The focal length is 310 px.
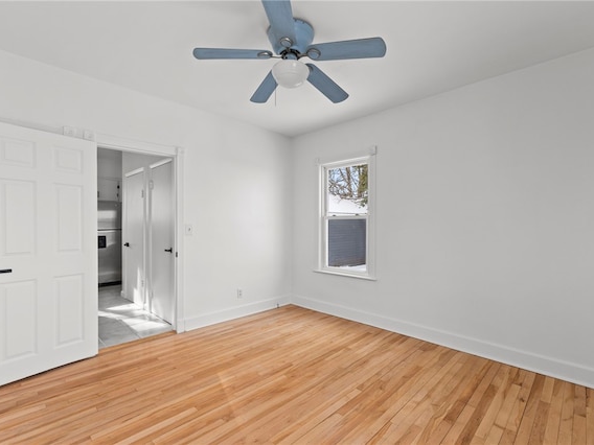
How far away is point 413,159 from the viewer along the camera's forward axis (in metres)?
3.54

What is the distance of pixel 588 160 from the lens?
2542mm

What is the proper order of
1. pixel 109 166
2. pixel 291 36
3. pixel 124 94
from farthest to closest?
pixel 109 166, pixel 124 94, pixel 291 36

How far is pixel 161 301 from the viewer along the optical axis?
4009mm

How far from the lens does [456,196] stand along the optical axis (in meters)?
3.24

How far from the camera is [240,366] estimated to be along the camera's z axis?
2.78m

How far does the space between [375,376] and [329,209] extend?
243 centimetres

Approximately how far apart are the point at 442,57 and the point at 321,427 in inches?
117

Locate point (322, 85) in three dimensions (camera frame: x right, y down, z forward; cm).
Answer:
(20, -107, 241)

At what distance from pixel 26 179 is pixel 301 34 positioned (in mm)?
2471

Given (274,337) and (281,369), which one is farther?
(274,337)

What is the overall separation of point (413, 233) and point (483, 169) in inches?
37.4

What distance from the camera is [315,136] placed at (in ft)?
15.0

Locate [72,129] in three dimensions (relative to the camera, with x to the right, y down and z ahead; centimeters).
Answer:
(-207, -86, 279)

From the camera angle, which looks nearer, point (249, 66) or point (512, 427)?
point (512, 427)

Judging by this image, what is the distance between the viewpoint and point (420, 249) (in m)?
3.50

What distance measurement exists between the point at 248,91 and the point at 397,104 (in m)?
1.73

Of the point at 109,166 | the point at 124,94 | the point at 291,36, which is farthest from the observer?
the point at 109,166

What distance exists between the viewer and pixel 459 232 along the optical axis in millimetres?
3219

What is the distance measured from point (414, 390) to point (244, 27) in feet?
9.92

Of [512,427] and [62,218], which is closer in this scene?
[512,427]

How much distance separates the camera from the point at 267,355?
3004 mm

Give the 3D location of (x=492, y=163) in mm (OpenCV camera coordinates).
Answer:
(1874, -568, 3007)
